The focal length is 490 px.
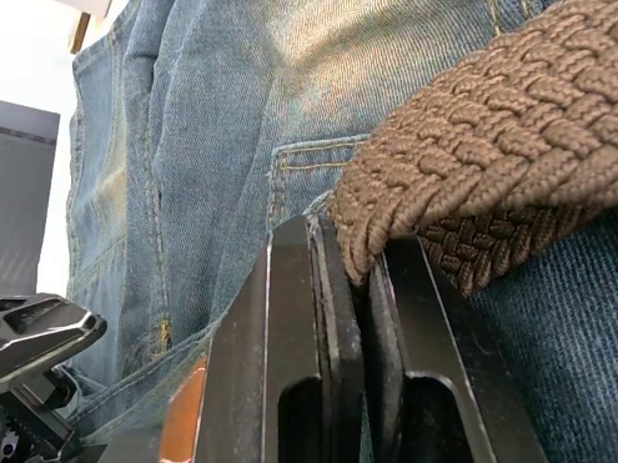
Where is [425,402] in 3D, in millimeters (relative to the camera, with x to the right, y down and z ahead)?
(14, 20, 59)

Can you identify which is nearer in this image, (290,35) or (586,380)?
(586,380)

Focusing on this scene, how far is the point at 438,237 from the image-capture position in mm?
86

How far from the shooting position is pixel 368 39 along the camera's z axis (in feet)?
0.407

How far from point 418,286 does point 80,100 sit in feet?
1.645

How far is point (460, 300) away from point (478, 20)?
6.2cm

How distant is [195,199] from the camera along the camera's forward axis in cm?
18.7

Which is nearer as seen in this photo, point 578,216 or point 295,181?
point 578,216

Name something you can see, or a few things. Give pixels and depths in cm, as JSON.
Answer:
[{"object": "braided belt", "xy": [512, 151], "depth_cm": 6.2}]

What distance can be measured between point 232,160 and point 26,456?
11.7cm

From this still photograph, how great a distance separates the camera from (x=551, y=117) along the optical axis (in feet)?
0.198

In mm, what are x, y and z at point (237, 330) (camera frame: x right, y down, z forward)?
(-10, 13, 65)

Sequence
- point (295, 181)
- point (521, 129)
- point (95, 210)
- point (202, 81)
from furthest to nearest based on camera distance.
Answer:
point (95, 210) > point (202, 81) > point (295, 181) > point (521, 129)

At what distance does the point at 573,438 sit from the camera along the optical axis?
0.249ft

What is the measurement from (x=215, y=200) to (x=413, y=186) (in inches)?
4.86

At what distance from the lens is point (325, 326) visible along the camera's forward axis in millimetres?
64

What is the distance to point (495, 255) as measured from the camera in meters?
0.083

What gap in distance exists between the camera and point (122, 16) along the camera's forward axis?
41.6 cm
